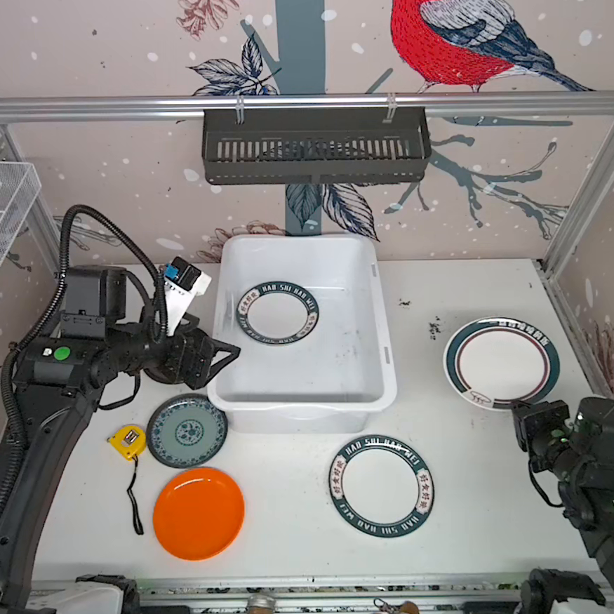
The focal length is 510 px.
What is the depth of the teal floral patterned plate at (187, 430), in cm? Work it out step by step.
Actual size ≈ 15.0 cm
Opposite edges: (147, 430), (227, 430)
Size in pixels = 227 - 147 = 80 px
Depth = focal length · actual size / size in pixels = 510 · 15.0 / 80 = 95.6 cm
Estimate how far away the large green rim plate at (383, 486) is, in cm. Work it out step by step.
Actual size ≈ 17.5 cm
Opposite edges: (383, 435), (383, 538)
Size in pixels = 538 - 435 = 103 px
Depth = focal length · actual size / size in pixels = 510 · 17.5 / 103 = 86.7 cm
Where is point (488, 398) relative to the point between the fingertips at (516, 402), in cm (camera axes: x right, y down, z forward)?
-3.6, -0.2, 2.0
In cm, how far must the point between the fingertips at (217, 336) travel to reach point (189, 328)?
5.0
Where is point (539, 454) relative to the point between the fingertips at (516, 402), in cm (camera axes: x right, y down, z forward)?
-1.9, 5.2, -11.2
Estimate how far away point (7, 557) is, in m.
0.403
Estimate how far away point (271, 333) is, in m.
1.085
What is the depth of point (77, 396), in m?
0.486
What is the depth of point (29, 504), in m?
0.434
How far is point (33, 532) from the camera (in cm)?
43.8
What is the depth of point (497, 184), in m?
1.116
